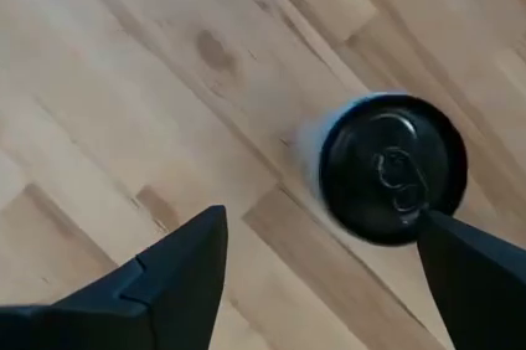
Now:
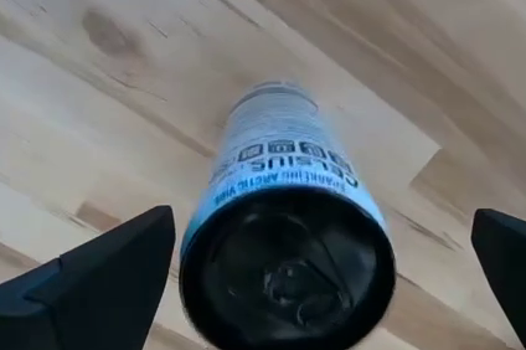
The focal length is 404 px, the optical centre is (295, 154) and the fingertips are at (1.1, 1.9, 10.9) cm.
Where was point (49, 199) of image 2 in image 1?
[117, 176]
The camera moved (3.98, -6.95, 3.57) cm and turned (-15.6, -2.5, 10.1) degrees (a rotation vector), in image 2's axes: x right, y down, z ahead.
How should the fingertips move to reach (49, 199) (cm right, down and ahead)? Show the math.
Match in image 1: (117, 176)
Lens distortion: small
Corrected for the turn = (117, 176) rotated by (15.6, 2.5, -10.1) degrees = (133, 95)
Disparity in y = 95 − 199 = -104 px
Pixels from centre = 95 − 154 = -59 px
Depth = (focal length × move down − pixels from centre × move ahead) / disparity = (404 × (-6.95) − (-59) × 3.57) / (-104) = (-2807.8 − (-210.63)) / (-104) = -2597.17 / (-104) = 25.0 cm
Right of the camera ≈ -15.4 cm
Down from the camera ≈ 2.8 cm
Offset = (right, down, depth) − fingertips = (-15.4, 2.8, 25.0) − (1.1, 1.9, 10.9) = (-16.5, 0.9, 14.1) cm
Between the fingers? no
